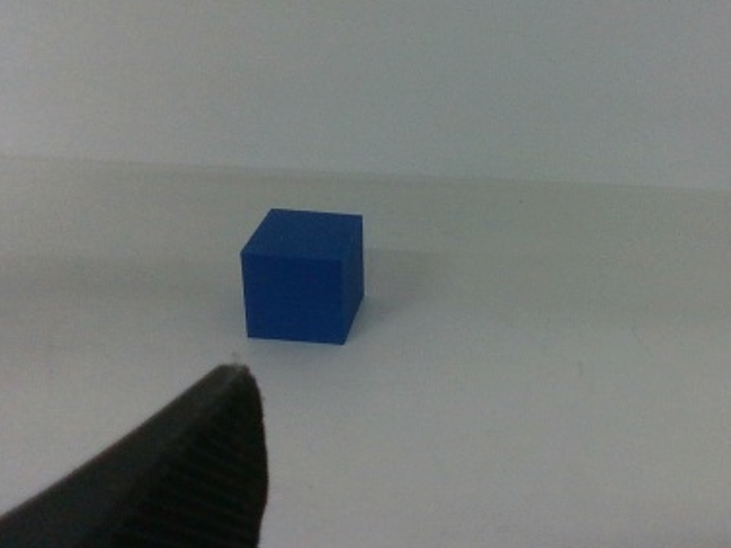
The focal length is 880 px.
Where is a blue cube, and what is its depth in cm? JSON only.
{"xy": [303, 275], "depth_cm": 43.5}
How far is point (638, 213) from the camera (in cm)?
61.6
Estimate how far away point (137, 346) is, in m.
0.444
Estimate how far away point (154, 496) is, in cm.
8.6
